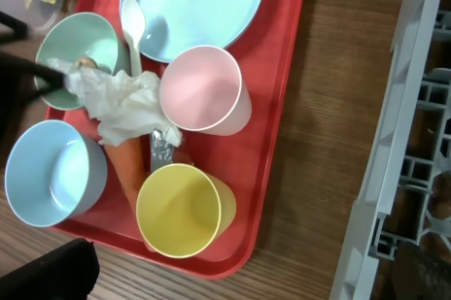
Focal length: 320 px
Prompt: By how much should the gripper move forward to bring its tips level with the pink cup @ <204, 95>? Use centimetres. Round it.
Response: 24 cm

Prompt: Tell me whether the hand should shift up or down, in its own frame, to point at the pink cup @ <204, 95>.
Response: down

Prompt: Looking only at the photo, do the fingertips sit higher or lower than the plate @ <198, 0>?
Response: lower

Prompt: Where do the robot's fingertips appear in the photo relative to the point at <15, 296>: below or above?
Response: above

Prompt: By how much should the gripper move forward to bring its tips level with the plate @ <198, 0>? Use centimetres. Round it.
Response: 35 cm

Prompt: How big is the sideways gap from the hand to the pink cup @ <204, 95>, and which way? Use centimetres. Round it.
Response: 4 cm to the left

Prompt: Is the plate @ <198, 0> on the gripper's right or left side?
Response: left

